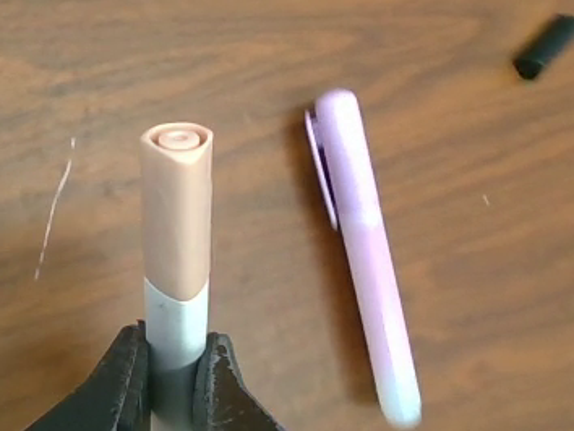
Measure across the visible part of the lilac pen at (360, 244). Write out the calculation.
Physical size ≈ 11.9 cm
Endpoints: (327, 93), (400, 427)
Size in the image = sqrt((400 - 327)^2 + (427 - 93)^2) = 342 px
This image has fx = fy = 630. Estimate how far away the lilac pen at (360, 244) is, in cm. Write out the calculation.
Distance from the camera = focal length * physical size / size in the image = 630 * 11.9 / 342 = 21.9 cm
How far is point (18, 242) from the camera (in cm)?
19.6
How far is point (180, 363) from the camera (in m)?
0.123
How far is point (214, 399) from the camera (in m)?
0.101
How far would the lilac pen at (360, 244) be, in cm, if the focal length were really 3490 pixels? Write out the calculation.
Distance from the camera = focal length * physical size / size in the image = 3490 * 11.9 / 342 = 121.4 cm
